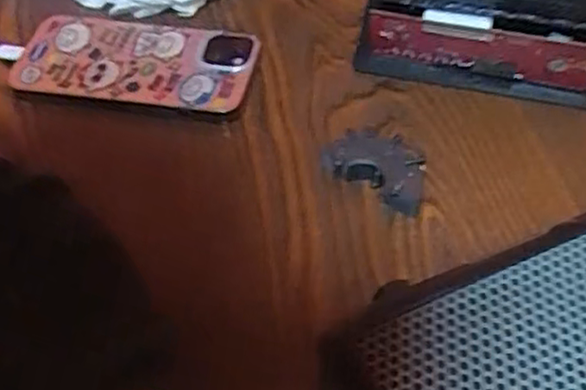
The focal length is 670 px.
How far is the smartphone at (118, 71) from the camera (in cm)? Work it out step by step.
Opposite edges: (22, 51), (252, 78)
Actual span parallel to the image plane ≈ 14.3 cm
Span in the image = sqrt((252 - 22)^2 + (78 - 51)^2) = 232 px
Distance from the camera = focal length * actual span / span in the image = 670 * 14.3 / 232 = 41.3 cm
